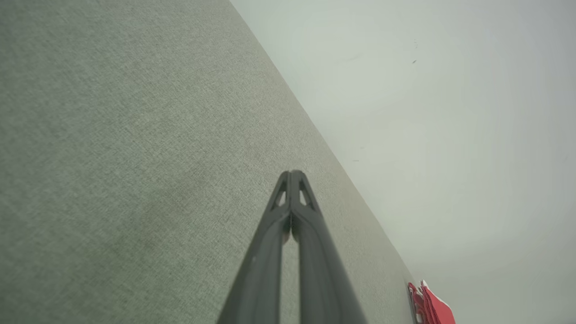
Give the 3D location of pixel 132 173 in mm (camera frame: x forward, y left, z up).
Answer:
(147, 107, -1)

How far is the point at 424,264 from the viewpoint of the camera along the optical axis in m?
0.857

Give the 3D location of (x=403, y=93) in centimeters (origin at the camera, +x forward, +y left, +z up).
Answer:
(56.2, -29.8, 20.3)

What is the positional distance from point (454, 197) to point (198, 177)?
0.789 meters

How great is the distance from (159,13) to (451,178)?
791 millimetres

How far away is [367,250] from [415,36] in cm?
49.9

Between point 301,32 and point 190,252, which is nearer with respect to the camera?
point 190,252

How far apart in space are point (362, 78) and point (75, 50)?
56.0cm

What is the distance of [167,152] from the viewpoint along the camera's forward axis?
172 mm

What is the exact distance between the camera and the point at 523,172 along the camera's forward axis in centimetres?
60.2

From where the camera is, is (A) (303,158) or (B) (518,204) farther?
(B) (518,204)

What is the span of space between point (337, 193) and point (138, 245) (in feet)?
1.198

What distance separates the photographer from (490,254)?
77.3 centimetres

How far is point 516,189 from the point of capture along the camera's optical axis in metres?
0.632

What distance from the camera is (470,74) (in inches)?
20.13

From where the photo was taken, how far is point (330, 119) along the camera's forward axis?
2.060ft

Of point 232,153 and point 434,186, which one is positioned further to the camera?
point 434,186

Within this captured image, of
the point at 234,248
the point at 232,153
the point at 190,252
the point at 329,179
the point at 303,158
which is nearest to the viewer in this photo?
the point at 190,252

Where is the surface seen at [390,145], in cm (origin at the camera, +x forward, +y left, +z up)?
(63.7, -29.7, 7.6)

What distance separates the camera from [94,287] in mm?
113

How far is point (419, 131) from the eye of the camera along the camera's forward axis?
23.74 inches

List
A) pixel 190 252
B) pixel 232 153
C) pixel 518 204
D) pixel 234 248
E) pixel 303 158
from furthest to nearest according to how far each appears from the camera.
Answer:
1. pixel 518 204
2. pixel 303 158
3. pixel 232 153
4. pixel 234 248
5. pixel 190 252

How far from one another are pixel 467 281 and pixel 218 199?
111.4cm
